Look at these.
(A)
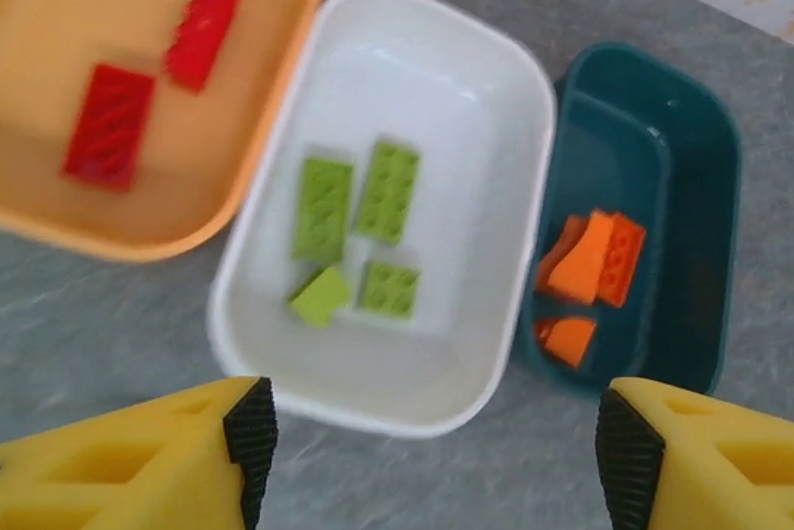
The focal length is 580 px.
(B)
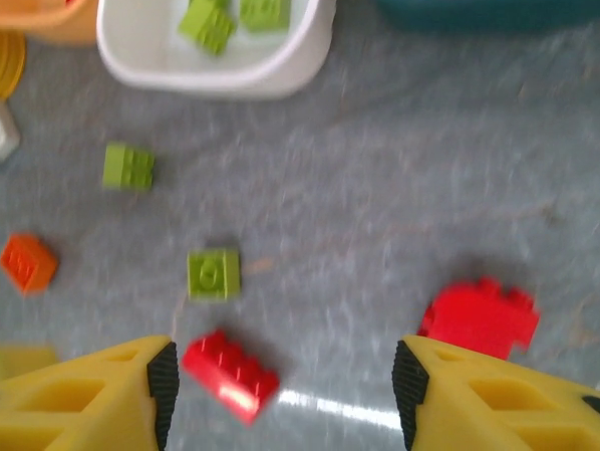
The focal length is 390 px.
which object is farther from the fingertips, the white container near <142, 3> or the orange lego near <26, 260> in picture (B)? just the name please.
the orange lego
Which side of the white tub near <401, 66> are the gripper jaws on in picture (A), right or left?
right
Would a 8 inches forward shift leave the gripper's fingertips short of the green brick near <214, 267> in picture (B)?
no
